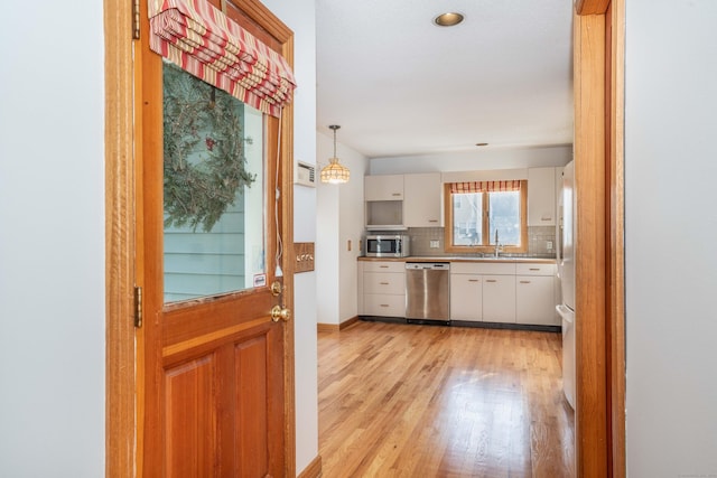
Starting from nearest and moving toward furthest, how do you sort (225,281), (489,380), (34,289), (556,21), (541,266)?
(34,289) → (225,281) → (556,21) → (489,380) → (541,266)

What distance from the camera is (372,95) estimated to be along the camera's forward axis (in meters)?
3.90

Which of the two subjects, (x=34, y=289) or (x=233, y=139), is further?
(x=233, y=139)

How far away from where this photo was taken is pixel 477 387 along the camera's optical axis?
11.7 feet

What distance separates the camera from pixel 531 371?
13.2 ft

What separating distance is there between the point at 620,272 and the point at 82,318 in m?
1.35

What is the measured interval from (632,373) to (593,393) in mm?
761

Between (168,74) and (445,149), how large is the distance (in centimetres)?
539

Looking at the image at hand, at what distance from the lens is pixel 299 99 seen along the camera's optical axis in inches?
82.3

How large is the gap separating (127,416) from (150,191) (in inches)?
23.5

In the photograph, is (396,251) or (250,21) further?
(396,251)

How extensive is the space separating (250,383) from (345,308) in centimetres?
430

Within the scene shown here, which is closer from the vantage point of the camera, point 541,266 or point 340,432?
point 340,432

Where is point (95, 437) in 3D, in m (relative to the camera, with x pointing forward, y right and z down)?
(1.12, -0.66, 0.50)

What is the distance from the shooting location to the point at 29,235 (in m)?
1.02

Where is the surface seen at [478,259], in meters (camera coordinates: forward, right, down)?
(5.94, 1.60, 0.27)

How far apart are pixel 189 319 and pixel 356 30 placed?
2.03 metres

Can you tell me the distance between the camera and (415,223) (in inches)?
256

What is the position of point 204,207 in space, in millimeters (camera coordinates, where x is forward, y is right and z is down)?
(1527, -526, -107)

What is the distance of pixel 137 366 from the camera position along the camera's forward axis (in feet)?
3.88

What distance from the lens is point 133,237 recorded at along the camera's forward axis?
117 cm

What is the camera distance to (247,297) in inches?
66.8

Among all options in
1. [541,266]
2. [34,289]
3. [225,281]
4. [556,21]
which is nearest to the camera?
[34,289]
